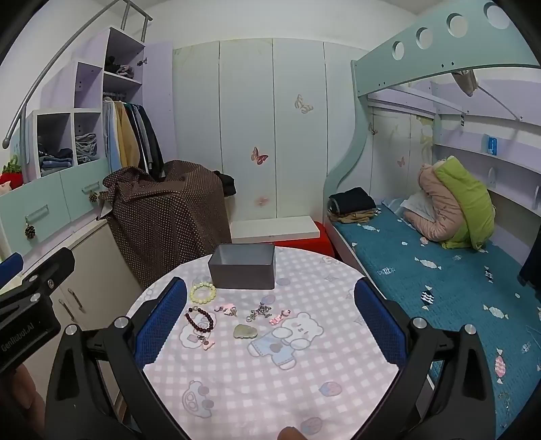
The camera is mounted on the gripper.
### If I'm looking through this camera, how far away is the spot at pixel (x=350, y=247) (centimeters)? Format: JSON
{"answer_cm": 115.3}

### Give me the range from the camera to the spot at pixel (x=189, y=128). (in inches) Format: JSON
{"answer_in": 53.7}

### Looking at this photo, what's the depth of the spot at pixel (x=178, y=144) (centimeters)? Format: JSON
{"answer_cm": 139.7}

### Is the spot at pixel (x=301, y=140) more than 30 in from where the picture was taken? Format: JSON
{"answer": true}

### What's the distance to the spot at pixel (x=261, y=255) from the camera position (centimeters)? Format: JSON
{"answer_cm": 51.6}

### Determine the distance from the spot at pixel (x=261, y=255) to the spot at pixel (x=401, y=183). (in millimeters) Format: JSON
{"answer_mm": 1650}

